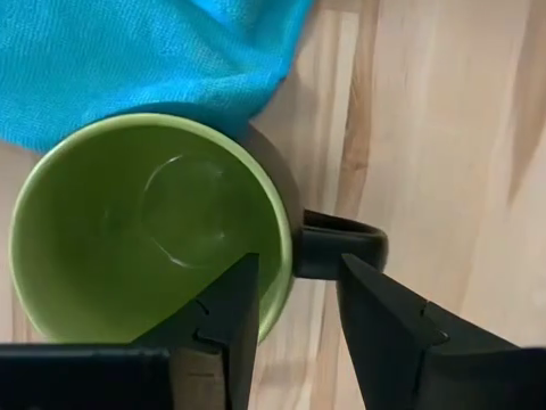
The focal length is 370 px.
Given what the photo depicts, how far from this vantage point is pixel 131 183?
16.9 cm

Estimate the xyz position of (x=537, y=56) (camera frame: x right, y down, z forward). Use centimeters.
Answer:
(14.8, -8.3, 20.6)

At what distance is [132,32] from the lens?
0.587 feet

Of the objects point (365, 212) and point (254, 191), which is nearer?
point (254, 191)

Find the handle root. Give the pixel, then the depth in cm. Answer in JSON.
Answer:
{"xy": [316, 253], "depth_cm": 12.4}

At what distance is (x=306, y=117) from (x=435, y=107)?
0.073m

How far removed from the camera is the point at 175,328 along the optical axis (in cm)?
6.1

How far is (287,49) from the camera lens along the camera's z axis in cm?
19.5

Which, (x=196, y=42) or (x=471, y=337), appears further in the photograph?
(x=196, y=42)

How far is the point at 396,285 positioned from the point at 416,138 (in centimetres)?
14.9

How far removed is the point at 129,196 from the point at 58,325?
0.227 ft

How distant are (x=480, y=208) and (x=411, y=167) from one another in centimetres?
5.0

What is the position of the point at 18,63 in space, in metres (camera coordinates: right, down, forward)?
(-0.122, -0.068, 0.175)

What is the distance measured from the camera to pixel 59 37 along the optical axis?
0.574 feet

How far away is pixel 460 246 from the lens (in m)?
0.222

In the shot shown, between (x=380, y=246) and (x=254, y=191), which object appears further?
(x=254, y=191)

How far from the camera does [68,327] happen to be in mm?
119

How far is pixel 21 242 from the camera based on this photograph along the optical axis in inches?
4.40
